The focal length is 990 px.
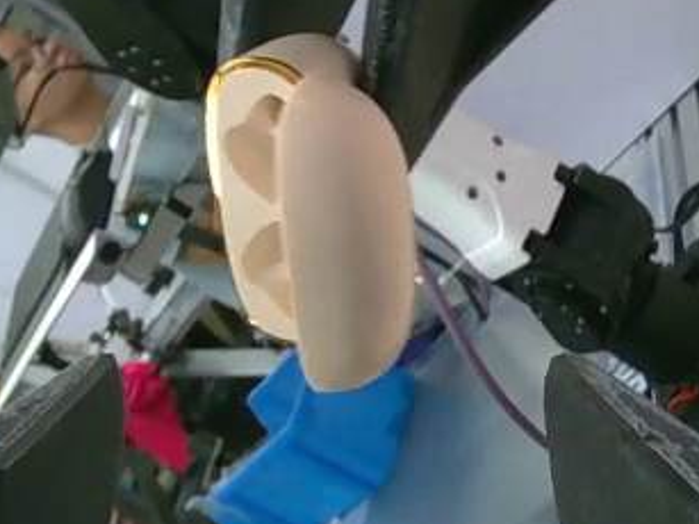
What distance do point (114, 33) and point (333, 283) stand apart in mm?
374

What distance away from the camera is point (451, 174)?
53.1 cm

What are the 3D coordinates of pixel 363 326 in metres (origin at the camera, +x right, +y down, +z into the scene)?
(0.002, 0.010, 0.149)

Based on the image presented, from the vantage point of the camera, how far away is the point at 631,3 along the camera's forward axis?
2.616 feet

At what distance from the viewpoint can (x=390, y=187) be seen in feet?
0.483

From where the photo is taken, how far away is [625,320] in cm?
56.8

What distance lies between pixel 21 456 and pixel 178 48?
40.1 cm

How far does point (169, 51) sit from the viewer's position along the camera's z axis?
482 mm

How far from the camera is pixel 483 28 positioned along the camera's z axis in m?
0.190

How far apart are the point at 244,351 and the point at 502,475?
8.076 ft

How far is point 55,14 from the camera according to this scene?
34.49 inches

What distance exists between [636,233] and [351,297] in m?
0.444

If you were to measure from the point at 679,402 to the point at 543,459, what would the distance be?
5.94 inches

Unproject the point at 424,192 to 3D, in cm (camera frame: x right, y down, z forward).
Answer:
(4.1, -3.8, 53.5)

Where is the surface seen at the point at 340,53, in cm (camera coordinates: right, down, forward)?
(-0.2, -3.6, 17.0)

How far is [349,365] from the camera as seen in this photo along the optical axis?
0.154 meters

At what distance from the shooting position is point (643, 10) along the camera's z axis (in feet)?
2.611
